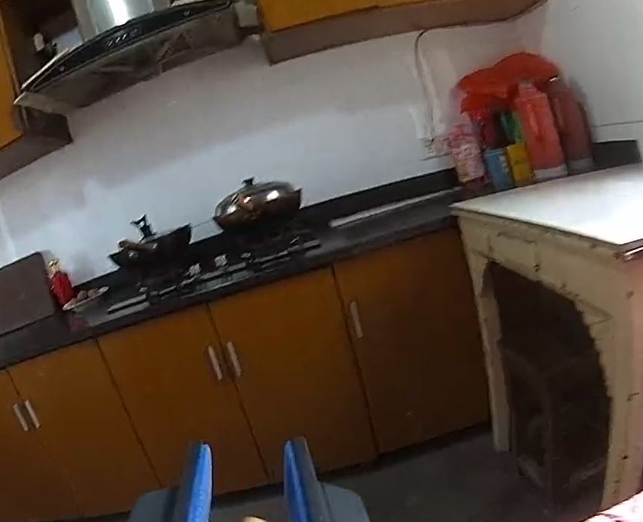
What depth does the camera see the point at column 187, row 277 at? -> I'd estimate 149.6 cm.
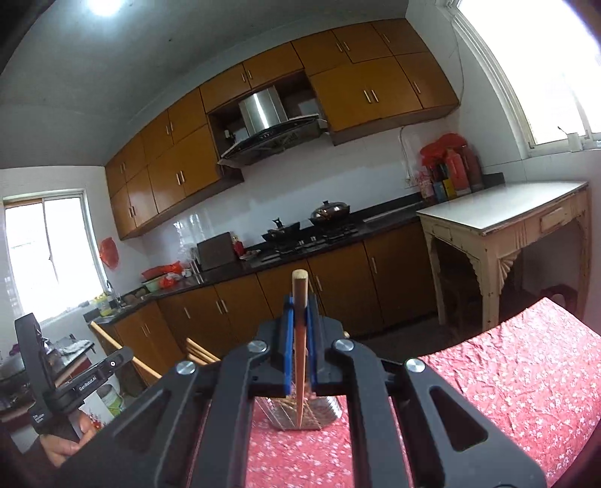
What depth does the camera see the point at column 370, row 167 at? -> I'd estimate 185.9 cm.
